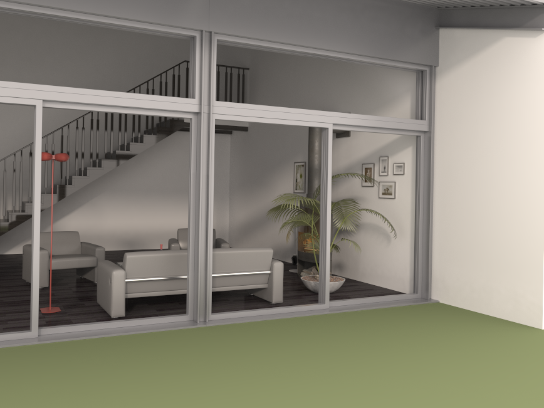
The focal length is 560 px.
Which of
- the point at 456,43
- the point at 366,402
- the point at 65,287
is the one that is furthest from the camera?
the point at 65,287

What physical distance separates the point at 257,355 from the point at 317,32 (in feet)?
12.1

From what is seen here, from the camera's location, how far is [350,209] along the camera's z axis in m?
8.51

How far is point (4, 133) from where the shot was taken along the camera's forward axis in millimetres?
10974

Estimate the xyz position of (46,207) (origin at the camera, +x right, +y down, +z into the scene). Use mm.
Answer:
(-4278, 59, 10489)

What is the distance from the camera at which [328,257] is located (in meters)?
6.62

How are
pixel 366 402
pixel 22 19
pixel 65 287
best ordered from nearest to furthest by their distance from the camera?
pixel 366 402
pixel 65 287
pixel 22 19

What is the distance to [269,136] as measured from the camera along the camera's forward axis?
11.5 meters

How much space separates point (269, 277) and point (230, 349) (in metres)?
1.99

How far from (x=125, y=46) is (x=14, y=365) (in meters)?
10.0

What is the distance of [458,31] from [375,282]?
3.75 meters

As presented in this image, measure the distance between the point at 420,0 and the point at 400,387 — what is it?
4.66 m

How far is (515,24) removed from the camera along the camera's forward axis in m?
6.20

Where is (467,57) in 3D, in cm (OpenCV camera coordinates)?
(241, -181, 682)

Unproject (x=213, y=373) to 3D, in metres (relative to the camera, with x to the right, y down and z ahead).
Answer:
(-0.45, 1.31, 4.33)

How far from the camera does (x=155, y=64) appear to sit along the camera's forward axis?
526 inches

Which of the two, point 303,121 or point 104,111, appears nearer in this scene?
point 104,111

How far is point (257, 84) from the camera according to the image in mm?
11986

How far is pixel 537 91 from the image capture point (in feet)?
19.6

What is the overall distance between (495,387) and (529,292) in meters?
2.26

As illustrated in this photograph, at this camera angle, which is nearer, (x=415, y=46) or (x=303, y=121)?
(x=303, y=121)

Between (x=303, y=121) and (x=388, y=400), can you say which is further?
(x=303, y=121)

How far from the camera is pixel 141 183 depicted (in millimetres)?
12312
